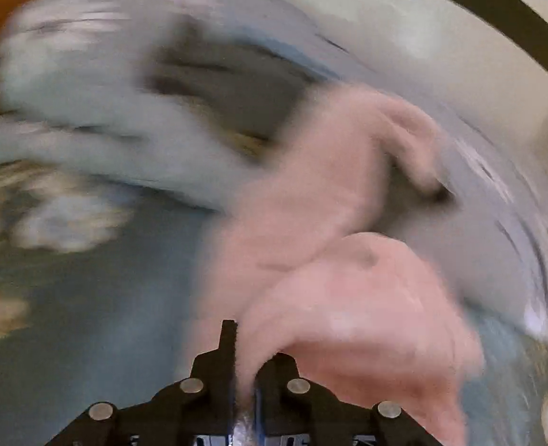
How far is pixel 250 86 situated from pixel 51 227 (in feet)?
1.050

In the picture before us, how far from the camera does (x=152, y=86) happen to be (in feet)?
1.164

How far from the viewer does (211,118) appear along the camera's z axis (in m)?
0.363

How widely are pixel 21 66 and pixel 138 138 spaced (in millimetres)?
293

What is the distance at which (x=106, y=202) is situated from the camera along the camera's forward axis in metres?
0.342

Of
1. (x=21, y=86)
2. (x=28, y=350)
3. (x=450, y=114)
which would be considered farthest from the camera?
(x=450, y=114)

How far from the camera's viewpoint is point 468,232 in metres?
0.376

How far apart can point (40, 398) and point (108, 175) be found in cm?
31.4

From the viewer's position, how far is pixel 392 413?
6.2cm

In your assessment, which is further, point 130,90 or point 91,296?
point 130,90

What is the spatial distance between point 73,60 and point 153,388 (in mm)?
455

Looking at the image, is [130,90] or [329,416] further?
[130,90]

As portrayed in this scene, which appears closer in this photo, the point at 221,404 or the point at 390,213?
the point at 221,404

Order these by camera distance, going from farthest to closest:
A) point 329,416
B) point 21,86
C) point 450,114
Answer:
point 450,114 > point 21,86 > point 329,416

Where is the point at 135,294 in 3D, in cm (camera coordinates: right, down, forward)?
(-14.3, 7.3, 27.1)

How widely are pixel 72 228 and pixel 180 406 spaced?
13.19 inches

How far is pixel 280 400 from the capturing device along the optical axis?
0.072m

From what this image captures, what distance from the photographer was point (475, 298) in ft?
1.122

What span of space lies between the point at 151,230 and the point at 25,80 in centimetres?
37.6

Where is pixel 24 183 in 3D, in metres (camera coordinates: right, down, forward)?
(-0.381, -0.072, 0.327)

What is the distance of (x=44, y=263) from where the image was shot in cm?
26.3

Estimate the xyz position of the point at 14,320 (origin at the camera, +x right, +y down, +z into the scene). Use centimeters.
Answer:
(-27.6, 10.0, 20.7)

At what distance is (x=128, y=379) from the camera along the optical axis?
8.37 inches
